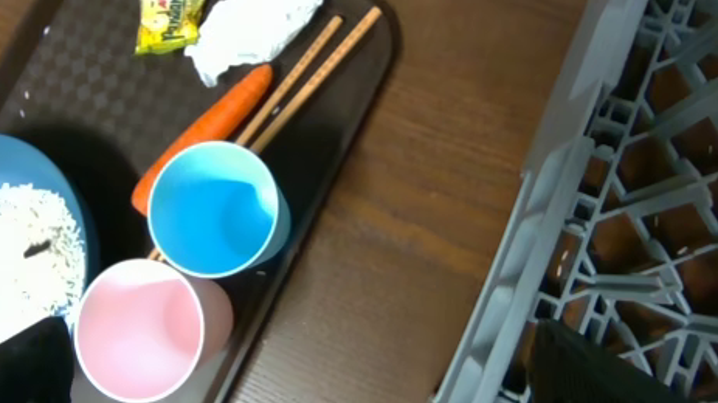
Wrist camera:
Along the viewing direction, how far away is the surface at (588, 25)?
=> 32.8 cm
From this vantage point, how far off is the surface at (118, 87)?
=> 38.1 cm
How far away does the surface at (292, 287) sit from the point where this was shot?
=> 34.9 cm
